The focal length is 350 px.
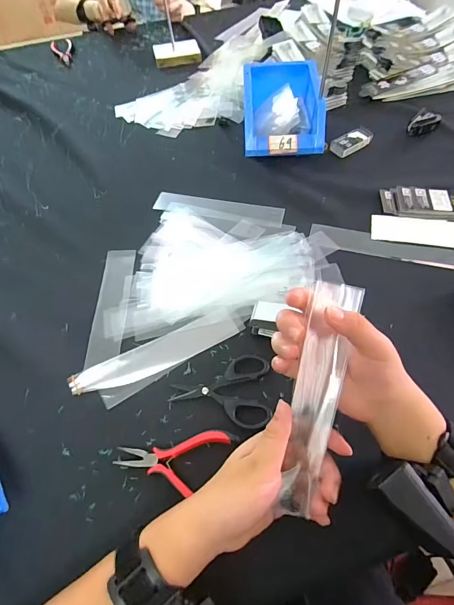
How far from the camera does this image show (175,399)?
1.276ft

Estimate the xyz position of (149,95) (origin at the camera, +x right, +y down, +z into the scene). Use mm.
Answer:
(-157, -420, 717)

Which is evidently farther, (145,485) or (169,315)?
(169,315)

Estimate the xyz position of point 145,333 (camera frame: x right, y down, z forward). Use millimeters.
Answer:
(-101, 38, 436)

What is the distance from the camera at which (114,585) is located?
255mm

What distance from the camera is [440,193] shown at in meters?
0.515

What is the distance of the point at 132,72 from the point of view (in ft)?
2.568

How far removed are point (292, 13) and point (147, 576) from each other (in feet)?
3.629

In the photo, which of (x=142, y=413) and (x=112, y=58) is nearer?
(x=142, y=413)

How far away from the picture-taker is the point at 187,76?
75.4 cm

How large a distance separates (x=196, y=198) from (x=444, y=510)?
1.584ft

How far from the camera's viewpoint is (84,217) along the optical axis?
21.56 inches

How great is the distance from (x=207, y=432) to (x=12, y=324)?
11.55 inches

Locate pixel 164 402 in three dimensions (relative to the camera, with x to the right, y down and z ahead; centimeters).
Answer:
(-6.9, 11.0, 39.0)

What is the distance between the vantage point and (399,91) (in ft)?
2.221

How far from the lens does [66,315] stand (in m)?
0.458

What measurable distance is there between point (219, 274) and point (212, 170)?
21.7cm

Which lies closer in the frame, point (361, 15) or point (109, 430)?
point (109, 430)

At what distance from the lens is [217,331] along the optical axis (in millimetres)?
431

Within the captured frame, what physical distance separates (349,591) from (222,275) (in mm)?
413

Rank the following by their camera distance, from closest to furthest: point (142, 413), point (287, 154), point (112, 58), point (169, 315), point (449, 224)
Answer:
point (142, 413) < point (169, 315) < point (449, 224) < point (287, 154) < point (112, 58)

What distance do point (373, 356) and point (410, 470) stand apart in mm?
88

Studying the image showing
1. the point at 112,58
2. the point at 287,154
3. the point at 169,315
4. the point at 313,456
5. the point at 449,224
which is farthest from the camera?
the point at 112,58
